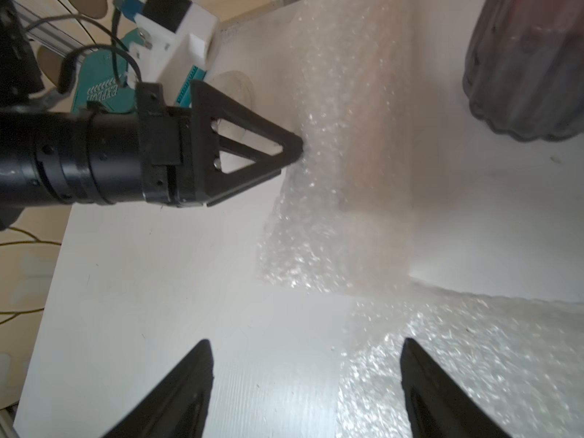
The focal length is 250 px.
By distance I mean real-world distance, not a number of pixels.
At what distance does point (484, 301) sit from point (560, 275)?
1.85 inches

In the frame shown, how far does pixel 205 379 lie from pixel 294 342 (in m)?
0.16

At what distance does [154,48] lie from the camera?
0.18m

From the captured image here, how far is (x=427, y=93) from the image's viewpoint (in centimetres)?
21.5

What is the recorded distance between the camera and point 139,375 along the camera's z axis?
1.106ft

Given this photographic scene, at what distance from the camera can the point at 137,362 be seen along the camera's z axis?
34.3 cm

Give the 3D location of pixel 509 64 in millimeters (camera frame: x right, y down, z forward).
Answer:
(126, -84, 136)

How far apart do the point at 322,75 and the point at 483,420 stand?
187 mm

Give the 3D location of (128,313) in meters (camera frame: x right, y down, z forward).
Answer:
(-0.240, 0.130, 0.372)

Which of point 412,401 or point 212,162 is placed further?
point 212,162

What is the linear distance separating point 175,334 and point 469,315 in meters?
0.32

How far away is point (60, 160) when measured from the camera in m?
0.15

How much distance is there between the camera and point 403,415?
18.5 cm

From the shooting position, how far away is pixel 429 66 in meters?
0.22

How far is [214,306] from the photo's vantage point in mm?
294

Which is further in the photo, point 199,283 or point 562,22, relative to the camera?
point 199,283

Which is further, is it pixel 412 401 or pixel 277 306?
pixel 277 306
